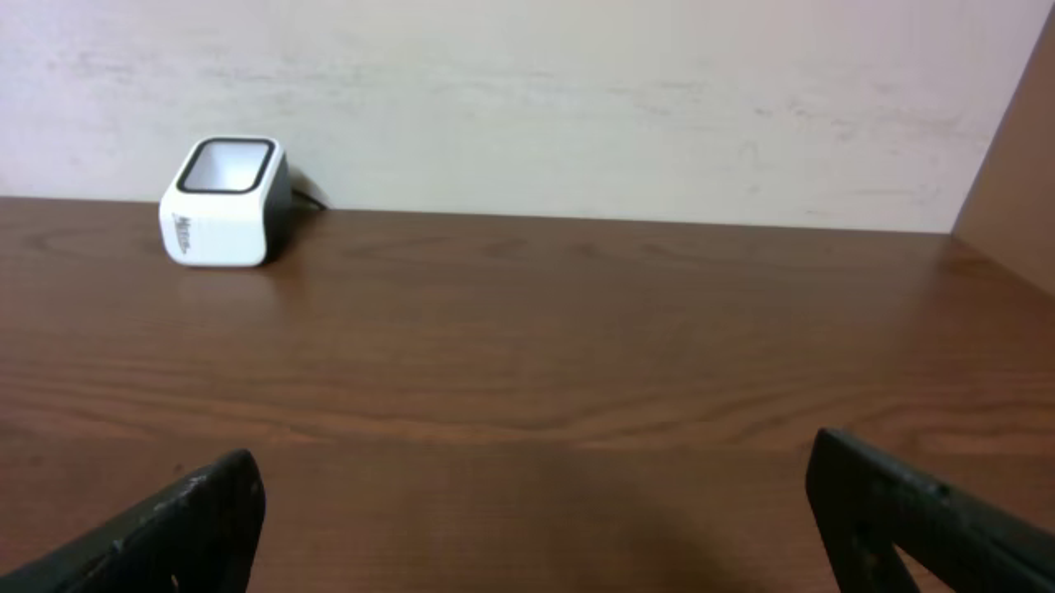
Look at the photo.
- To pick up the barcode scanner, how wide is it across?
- About 10.8 centimeters.
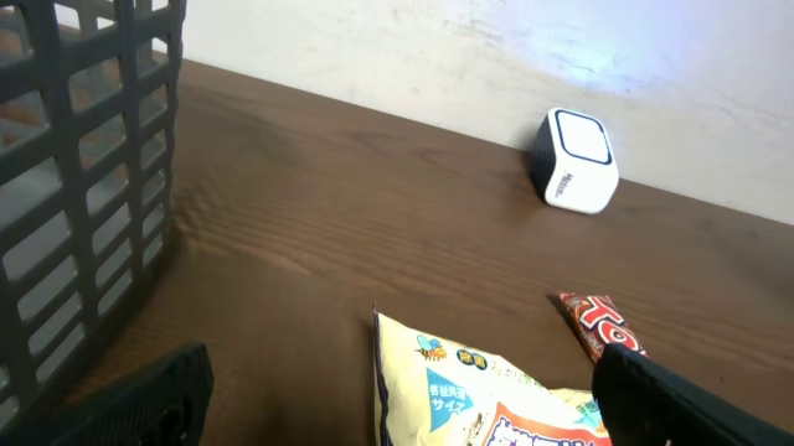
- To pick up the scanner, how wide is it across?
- About 11.9 centimeters.
